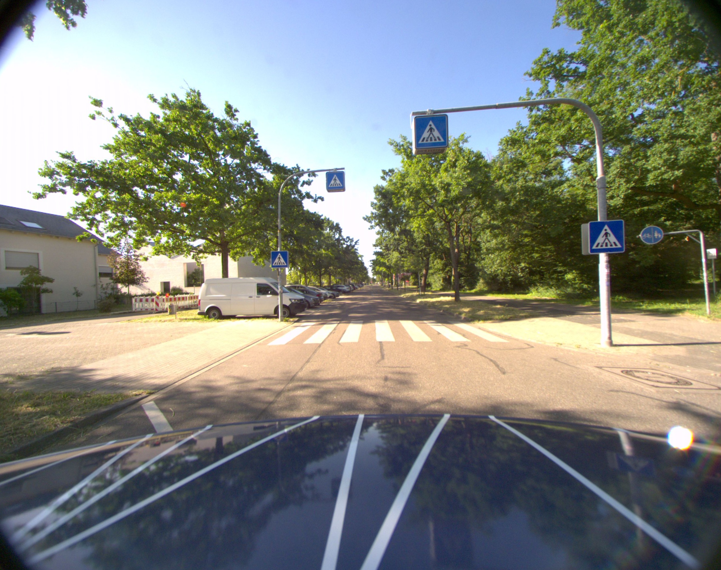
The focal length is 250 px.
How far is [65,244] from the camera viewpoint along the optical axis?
914 inches

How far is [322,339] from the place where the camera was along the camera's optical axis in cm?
798

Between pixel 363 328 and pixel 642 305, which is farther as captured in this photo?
pixel 642 305

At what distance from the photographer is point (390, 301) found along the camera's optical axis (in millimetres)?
24052

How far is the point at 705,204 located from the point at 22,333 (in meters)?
36.6

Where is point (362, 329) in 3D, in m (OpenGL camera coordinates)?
(0.01, -1.53, -9.18)

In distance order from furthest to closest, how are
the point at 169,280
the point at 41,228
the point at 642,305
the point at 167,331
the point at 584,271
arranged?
the point at 169,280 → the point at 41,228 → the point at 584,271 → the point at 642,305 → the point at 167,331

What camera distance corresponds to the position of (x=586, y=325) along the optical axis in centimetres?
881

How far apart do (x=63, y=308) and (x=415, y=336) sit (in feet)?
107

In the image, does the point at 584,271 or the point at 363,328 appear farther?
the point at 584,271

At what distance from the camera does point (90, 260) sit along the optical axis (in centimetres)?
2501

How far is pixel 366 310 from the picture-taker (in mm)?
15874

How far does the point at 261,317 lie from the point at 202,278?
40.3 metres

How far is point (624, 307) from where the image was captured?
466 inches

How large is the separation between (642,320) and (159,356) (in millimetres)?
15366

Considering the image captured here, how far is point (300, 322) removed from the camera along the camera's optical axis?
1208 cm

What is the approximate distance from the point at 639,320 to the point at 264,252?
26.9m

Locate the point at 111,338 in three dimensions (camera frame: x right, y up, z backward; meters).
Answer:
(-9.00, -1.81, -9.09)

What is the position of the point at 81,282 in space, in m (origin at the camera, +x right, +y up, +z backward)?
(-26.89, 0.48, -24.25)

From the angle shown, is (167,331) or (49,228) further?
(49,228)

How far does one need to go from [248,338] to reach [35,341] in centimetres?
756

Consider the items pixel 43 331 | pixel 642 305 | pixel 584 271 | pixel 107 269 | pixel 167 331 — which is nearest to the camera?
pixel 167 331

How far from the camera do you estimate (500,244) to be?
23.9 m
